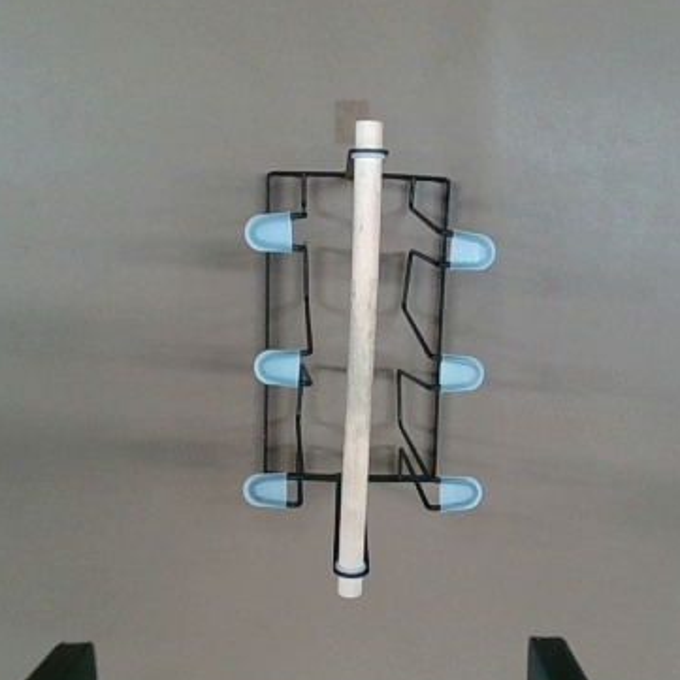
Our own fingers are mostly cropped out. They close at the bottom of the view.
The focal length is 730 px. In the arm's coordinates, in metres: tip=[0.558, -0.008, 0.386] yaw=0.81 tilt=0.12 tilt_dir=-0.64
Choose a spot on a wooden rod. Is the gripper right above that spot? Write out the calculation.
Wooden rod: at (353, 356)
Spot straight below the gripper: (339, 351)
Error right in the image: about 0.010 m
Error up in the image: about 0.027 m
Image right, in the arm's axes = (cos(yaw), sin(yaw)) = (cos(0.81), sin(0.81)) = (0.689, 0.724)
Image up, in the arm's axes = (-sin(yaw), cos(yaw)) = (-0.724, 0.689)
Move = error right * image right + error up * image up = 0.010 * (0.689, 0.724) + 0.027 * (-0.724, 0.689) = (-0.013, 0.026) m
Target = tip + move = (0.558, -0.008) + (-0.013, 0.026) = (0.545, 0.018) m
Distance to move = sqrt((-0.013)^2 + 0.026^2) = 0.029 m
Lined up (within 0.02 m)? 0.029 >= 0.02, so no
